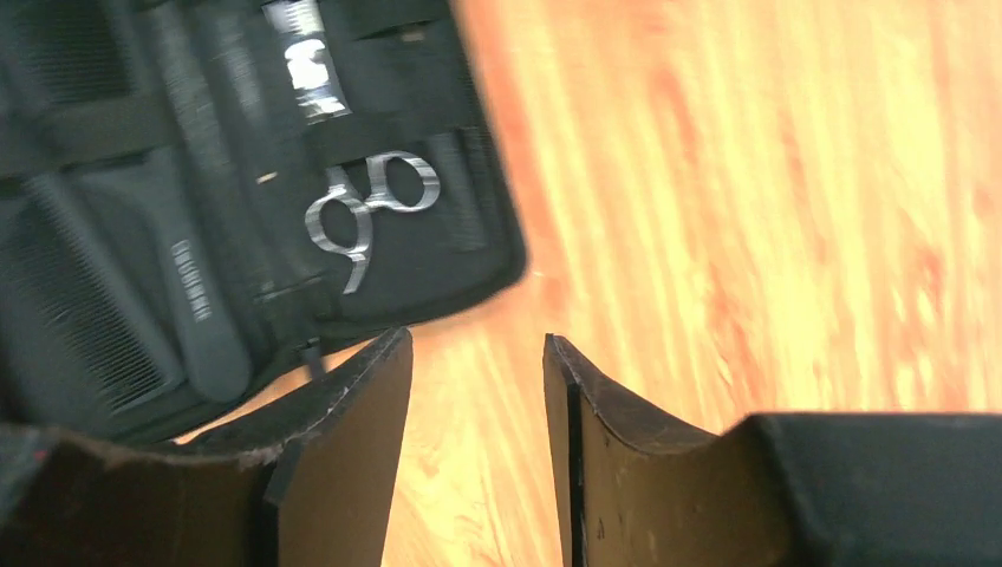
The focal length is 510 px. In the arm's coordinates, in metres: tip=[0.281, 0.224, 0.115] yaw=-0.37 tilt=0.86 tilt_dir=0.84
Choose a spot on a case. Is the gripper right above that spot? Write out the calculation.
Case: pixel (461, 273)
Spot straight below the gripper: (412, 304)
Error right in the picture ≈ 0.023 m
Error up in the picture ≈ 0.014 m
Picture right, in the arm's axes = (cos(yaw), sin(yaw)) = (cos(-0.37), sin(-0.37)) = (0.932, -0.362)
Picture up, in the arm's axes = (-sin(yaw), cos(yaw)) = (0.362, 0.932)
Move = error right × picture right + error up × picture up = 0.023 × (0.932, -0.362) + 0.014 × (0.362, 0.932) = (0.027, 0.005) m
Target = tip + move = (0.281, 0.224) + (0.027, 0.005) = (0.308, 0.229) m
Distance to move = √(0.027² + 0.005²) = 0.027 m
Lined up (within 0.02 m)? 0.027 ≥ 0.02, so no
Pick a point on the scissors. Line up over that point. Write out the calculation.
Scissors: pixel (365, 207)
Spot straight below the gripper: (412, 304)
Error right in the picture ≈ -0.020 m
Error up in the picture ≈ 0.045 m
Picture right, in the arm's axes = (cos(yaw), sin(yaw)) = (cos(-0.37), sin(-0.37)) = (0.932, -0.362)
Picture up, in the arm's axes = (-sin(yaw), cos(yaw)) = (0.362, 0.932)
Move = error right × picture right + error up × picture up = -0.020 × (0.932, -0.362) + 0.045 × (0.362, 0.932) = (-0.002, 0.049) m
Target = tip + move = (0.281, 0.224) + (-0.002, 0.049) = (0.279, 0.273) m
Distance to move = √((-0.002)² + 0.049²) = 0.049 m
Lined up already (within 0.02 m)? 0.049 ≥ 0.02, so no
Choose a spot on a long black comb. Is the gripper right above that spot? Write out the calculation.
Long black comb: pixel (104, 293)
Spot straight below the gripper: (412, 304)
Error right in the picture ≈ -0.112 m
Error up in the picture ≈ 0.013 m
Picture right, in the arm's axes = (cos(yaw), sin(yaw)) = (cos(-0.37), sin(-0.37)) = (0.932, -0.362)
Picture up, in the arm's axes = (-sin(yaw), cos(yaw)) = (0.362, 0.932)
Move = error right × picture right + error up × picture up = -0.112 × (0.932, -0.362) + 0.013 × (0.362, 0.932) = (-0.100, 0.053) m
Target = tip + move = (0.281, 0.224) + (-0.100, 0.053) = (0.181, 0.277) m
Distance to move = √((-0.100)² + 0.053²) = 0.113 m
Lined up (within 0.02 m)? 0.113 ≥ 0.02, so no
